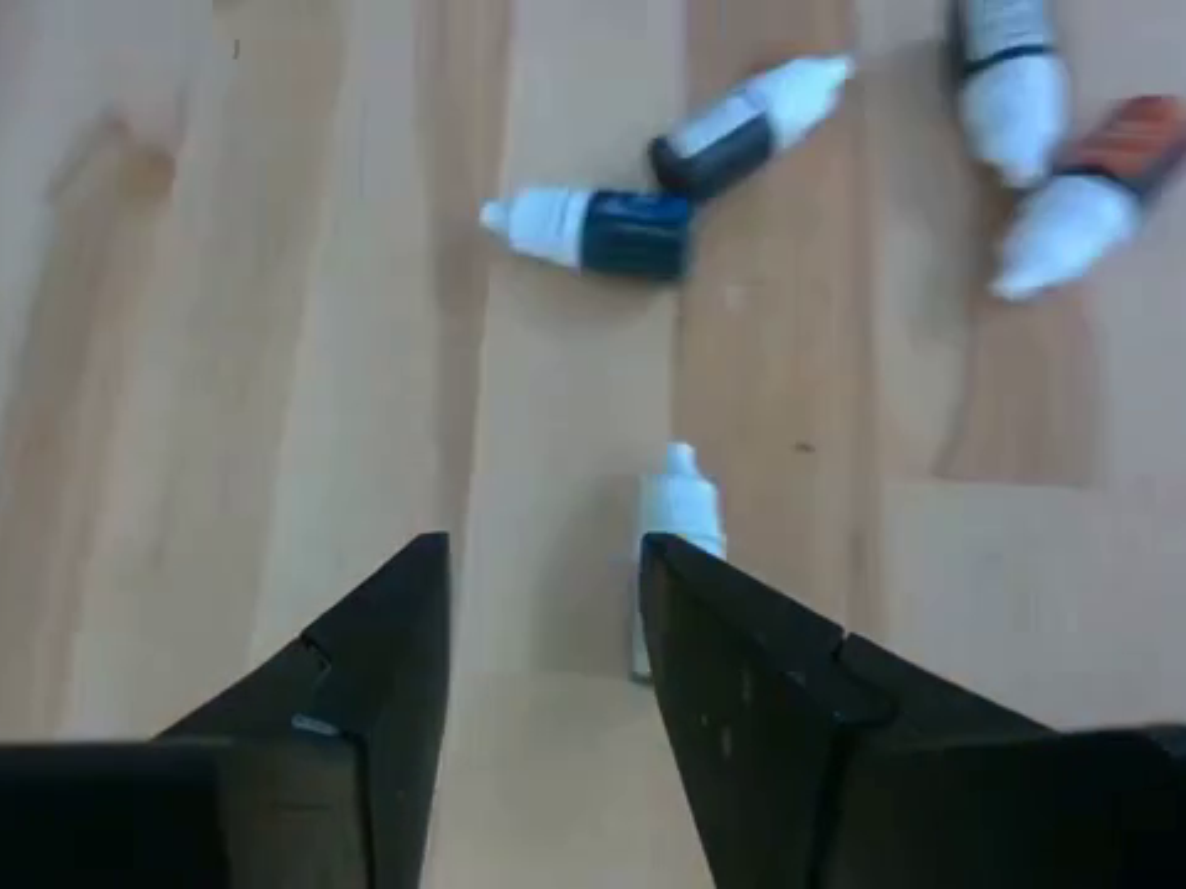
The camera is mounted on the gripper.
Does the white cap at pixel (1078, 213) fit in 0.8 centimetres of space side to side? no
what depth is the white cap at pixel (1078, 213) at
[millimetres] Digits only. 159
